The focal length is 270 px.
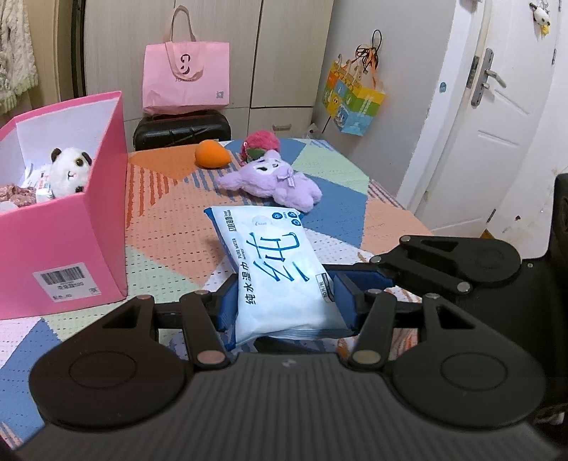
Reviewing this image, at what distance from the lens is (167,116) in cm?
86.4

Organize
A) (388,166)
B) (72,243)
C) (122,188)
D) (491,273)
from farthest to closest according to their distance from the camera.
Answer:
(388,166) > (122,188) > (72,243) > (491,273)

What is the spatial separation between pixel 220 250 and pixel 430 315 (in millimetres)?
212

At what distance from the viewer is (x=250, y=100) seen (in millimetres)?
1099

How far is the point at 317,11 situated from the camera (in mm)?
926

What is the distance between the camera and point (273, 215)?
201mm

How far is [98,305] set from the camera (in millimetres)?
175

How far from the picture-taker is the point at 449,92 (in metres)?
0.656

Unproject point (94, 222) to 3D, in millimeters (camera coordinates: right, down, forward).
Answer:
(-122, 3, 135)

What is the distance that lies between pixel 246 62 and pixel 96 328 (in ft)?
3.758

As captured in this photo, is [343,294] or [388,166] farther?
[388,166]

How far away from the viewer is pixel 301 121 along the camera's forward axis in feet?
4.257

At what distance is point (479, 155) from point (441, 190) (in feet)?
0.808

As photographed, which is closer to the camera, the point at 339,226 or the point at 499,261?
the point at 499,261

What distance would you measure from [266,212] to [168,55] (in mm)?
887

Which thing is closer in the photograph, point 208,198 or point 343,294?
point 343,294

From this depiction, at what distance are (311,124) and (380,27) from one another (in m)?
0.614

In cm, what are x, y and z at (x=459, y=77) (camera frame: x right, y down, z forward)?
(55.9, -45.6, 62.5)

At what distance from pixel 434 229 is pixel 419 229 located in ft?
2.988

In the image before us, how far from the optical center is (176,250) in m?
0.245

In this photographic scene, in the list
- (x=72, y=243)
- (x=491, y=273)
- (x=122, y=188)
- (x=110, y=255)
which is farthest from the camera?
(x=122, y=188)

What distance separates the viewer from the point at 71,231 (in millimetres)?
126

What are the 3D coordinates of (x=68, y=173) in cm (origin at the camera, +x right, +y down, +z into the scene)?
(-24.0, -4.9, 21.4)
